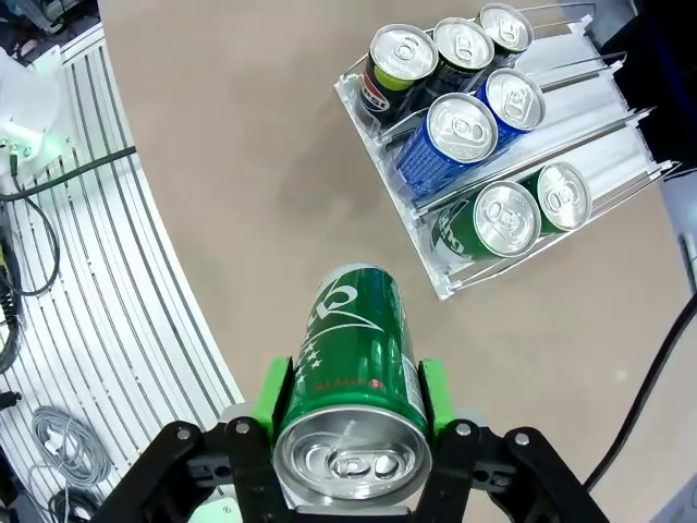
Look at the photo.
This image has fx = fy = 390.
Find the depth of the tilted slim green aluminium can at 352,338. A rough figure will do.
=> About 13 centimeters
Which is at less depth: point 159,489 or point 77,351?
=> Point 159,489
Order point 73,465 and point 599,380 by distance to the camera: which is closest?
=> Point 599,380
